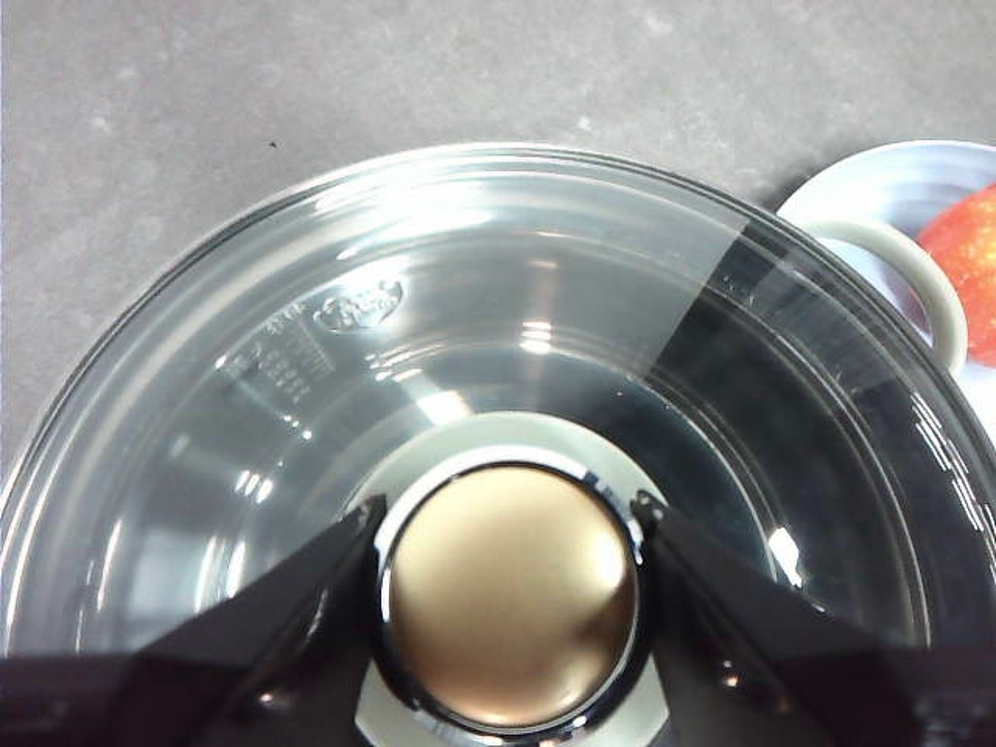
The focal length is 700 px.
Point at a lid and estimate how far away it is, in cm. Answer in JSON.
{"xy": [444, 294], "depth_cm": 18.4}
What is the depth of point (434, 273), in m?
0.181
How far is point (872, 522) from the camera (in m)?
0.176
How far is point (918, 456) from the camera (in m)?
0.169
